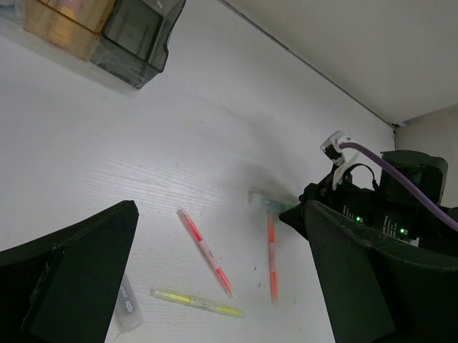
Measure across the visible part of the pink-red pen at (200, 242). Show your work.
True size ≈ 15.3 cm
Opposite edges: (180, 209), (234, 296)
Size in the image = √((234 − 180)² + (296 − 209)²) = 102 px
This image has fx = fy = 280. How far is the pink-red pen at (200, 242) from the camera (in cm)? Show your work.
Depth = focal length × true size / size in the image = 280 × 15.3 / 102 = 42.0 cm
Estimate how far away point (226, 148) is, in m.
0.472
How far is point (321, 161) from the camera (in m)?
0.629
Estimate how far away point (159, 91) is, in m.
0.419
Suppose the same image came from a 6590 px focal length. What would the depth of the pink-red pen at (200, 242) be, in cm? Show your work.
Depth = focal length × true size / size in the image = 6590 × 15.3 / 102 = 988.5 cm
